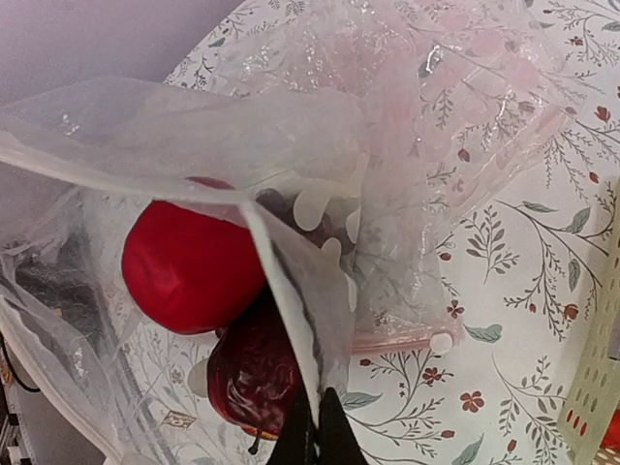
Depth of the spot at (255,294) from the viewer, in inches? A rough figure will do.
6 in

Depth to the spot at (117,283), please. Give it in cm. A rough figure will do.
37 cm

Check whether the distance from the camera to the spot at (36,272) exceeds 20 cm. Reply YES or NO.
YES

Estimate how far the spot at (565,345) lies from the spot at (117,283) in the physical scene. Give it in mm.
467 mm

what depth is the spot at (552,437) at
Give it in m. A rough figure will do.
0.16 m

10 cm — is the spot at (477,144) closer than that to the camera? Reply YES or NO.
NO

